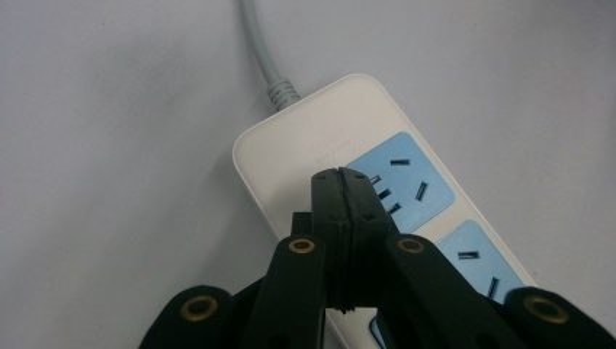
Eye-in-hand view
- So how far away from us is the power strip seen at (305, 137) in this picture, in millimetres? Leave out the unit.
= 124
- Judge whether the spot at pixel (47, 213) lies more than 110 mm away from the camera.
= Yes.
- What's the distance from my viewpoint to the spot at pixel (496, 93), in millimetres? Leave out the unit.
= 168
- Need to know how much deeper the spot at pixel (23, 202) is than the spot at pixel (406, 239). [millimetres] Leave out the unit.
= 65
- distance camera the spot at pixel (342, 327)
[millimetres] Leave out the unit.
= 102
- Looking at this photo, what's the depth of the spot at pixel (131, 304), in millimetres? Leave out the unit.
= 129
